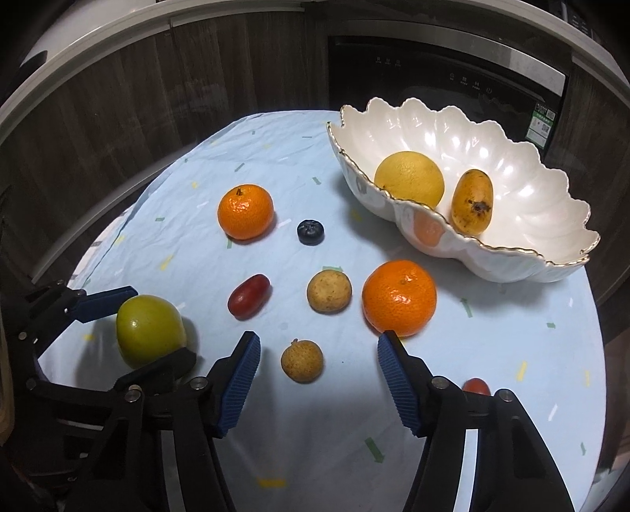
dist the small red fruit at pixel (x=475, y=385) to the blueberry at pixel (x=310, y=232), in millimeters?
155 mm
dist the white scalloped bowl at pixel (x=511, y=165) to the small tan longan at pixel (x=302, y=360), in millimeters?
330 mm
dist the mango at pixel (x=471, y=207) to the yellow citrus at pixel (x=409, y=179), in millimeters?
52 mm
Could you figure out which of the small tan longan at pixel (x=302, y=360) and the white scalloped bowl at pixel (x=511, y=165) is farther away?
The white scalloped bowl
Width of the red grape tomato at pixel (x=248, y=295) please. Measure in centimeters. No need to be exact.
2 cm
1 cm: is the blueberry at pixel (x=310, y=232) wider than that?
Yes
